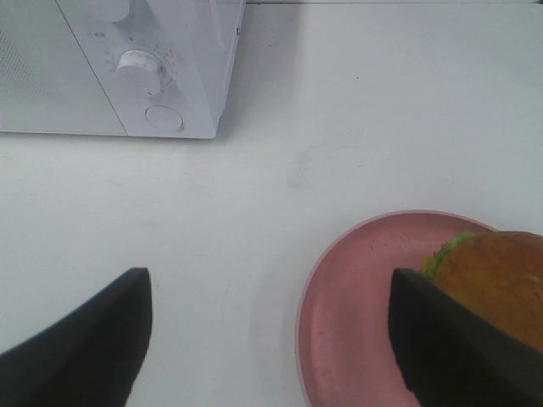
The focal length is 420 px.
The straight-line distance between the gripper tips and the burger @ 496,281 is 189 mm.
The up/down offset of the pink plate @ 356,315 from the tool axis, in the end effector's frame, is 144 mm down.
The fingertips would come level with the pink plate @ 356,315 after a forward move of 178 mm.
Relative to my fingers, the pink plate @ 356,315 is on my right.
